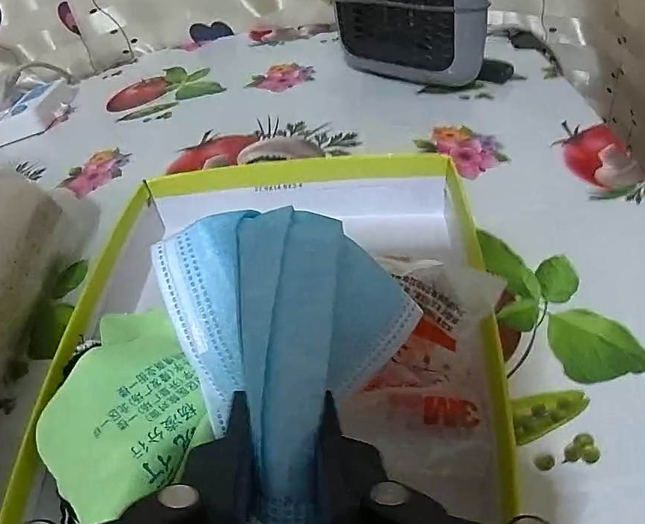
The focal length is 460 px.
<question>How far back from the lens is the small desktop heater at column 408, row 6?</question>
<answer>272 millimetres</answer>
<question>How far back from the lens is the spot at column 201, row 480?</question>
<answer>80 millimetres</answer>
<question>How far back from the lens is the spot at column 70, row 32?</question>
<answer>434 millimetres</answer>
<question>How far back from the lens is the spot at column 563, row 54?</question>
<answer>411 millimetres</answer>
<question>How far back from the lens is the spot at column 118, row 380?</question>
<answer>132 millimetres</answer>
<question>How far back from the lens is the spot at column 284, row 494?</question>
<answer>90 millimetres</answer>
